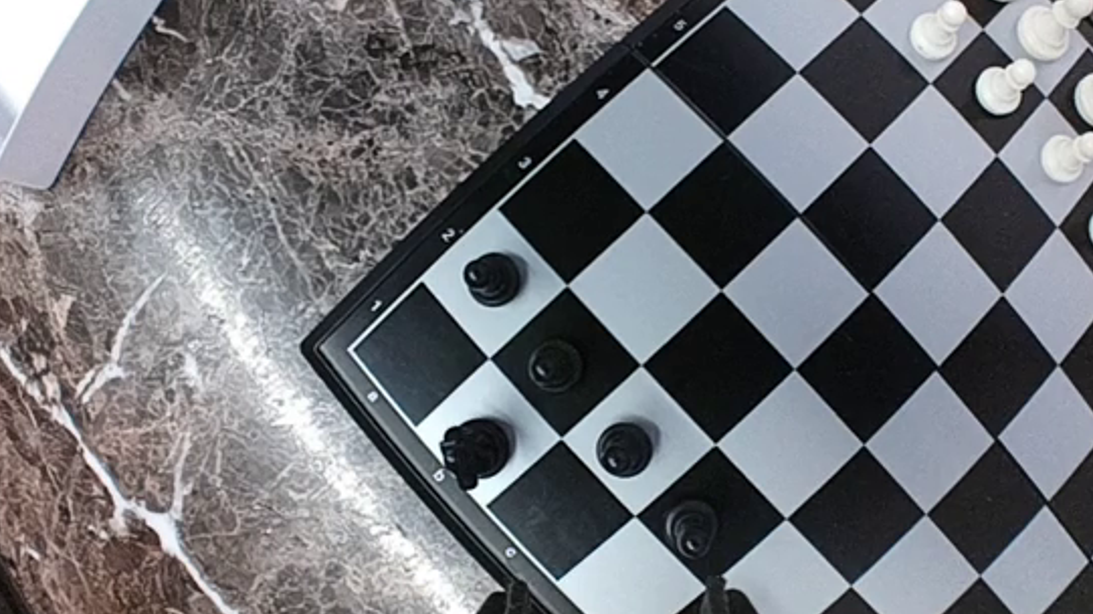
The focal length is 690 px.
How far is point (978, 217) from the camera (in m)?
0.196
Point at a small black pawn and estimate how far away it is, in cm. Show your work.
Position in the image: (625, 449)
Edges: (597, 450), (651, 450)
Size in the image = 651 - 597 = 54 px
Actual size ≈ 1.5 cm
Depth = focal length · actual size / size in the image = 690 · 1.5 / 54 = 19.2 cm
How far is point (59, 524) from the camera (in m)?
0.221
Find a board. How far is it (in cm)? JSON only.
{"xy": [819, 269], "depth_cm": 19.7}
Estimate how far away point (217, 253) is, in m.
0.227
